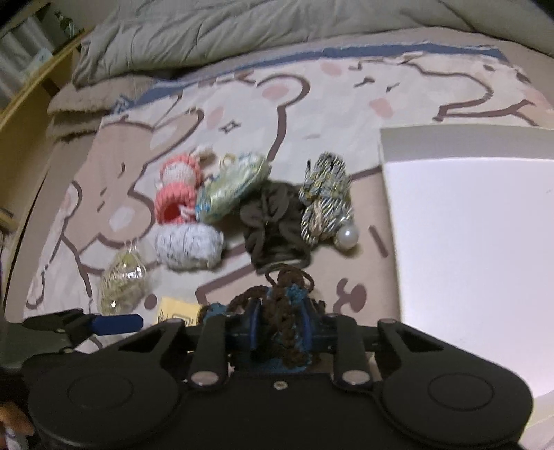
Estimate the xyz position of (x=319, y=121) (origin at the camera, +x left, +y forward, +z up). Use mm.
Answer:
(-47, 310, 156)

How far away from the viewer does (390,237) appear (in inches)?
8.73

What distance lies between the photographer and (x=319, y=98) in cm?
32.9

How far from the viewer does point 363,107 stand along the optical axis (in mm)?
301

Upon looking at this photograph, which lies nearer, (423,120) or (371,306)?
(371,306)

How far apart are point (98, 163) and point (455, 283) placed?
0.650m

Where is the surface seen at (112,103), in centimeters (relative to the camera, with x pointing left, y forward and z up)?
(46.0, 51.0, 37.1)

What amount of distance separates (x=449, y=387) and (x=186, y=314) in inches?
8.37

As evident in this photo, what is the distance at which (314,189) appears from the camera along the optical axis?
0.738 feet

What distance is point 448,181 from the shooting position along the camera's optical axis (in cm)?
21.9

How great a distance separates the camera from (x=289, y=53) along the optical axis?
0.439m

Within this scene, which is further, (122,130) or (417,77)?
(122,130)

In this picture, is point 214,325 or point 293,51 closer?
point 214,325

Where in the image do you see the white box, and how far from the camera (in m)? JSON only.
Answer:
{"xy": [467, 221], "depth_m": 0.198}

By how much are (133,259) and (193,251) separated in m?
0.103

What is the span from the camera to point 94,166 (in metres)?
0.444

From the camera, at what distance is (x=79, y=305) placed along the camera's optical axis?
30.0cm

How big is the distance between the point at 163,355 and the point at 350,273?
18.0 centimetres

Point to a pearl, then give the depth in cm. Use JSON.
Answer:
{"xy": [347, 236], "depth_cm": 20.9}
